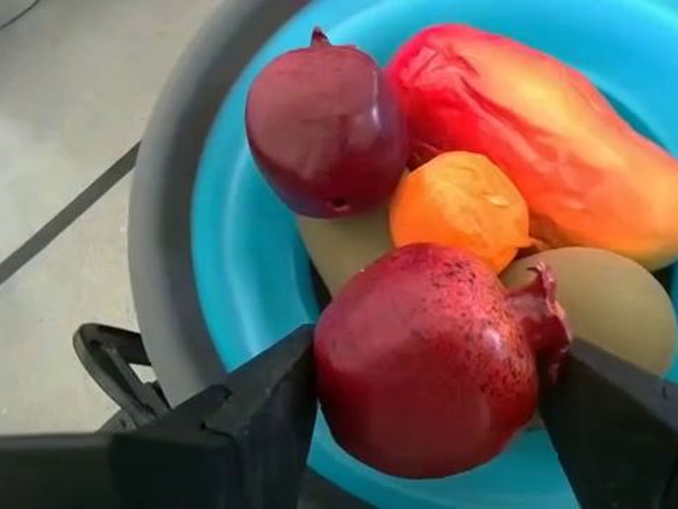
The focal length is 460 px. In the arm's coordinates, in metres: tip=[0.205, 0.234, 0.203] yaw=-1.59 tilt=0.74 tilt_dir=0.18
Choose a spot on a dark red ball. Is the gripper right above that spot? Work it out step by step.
Dark red ball: pixel (428, 359)
Going straight down, the gripper lands at: (423, 338)
Error right in the image ≈ 0.003 m
Error up in the image ≈ -0.009 m
Image right, in the arm's axes = (cos(yaw), sin(yaw)) = (cos(-1.59), sin(-1.59)) = (-0.019, -1.000)
Image up, in the arm's axes = (-sin(yaw), cos(yaw)) = (1.000, -0.019)
Move = error right · image right + error up · image up = 0.003 · (-0.019, -1.000) + (-0.009) · (1.000, -0.019) = (-0.009, -0.003) m
New position = tip + move = (0.205, 0.234) + (-0.009, -0.003) = (0.196, 0.231) m
Distance to move = √((-0.009)² + (-0.003)²) = 0.009 m
Lined up (within 0.02 m)? 0.009 < 0.02, so yes
